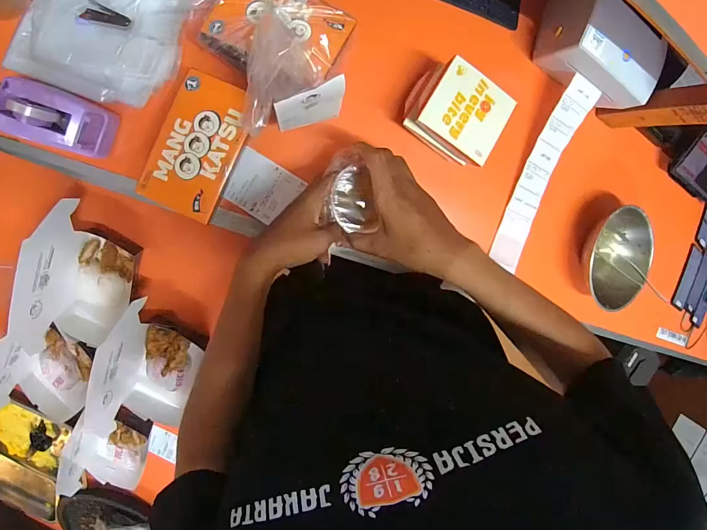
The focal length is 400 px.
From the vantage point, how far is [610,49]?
1.414ft

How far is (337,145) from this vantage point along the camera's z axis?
1.798 ft

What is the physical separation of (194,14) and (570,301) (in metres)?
0.824

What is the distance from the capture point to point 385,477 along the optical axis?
237mm

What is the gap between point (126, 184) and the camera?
496 millimetres

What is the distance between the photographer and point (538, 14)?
1.804ft

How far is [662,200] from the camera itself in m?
0.695

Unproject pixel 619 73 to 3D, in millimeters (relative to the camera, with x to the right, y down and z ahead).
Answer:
(412, -279, 456)

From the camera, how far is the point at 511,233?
2.072ft

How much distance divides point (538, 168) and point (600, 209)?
0.221 m

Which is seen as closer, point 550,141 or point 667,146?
point 550,141

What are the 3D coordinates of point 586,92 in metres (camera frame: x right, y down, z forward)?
(0.385, -0.270, 0.525)

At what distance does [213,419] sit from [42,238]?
36.8cm

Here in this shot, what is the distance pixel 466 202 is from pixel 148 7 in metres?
0.565

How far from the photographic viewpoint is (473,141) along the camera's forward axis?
49.0 cm

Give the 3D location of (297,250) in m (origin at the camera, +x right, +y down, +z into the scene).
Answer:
(-0.062, -0.016, 0.440)

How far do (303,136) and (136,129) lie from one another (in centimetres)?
23.8

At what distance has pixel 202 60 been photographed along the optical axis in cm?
46.1

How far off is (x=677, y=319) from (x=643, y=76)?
71.5 cm
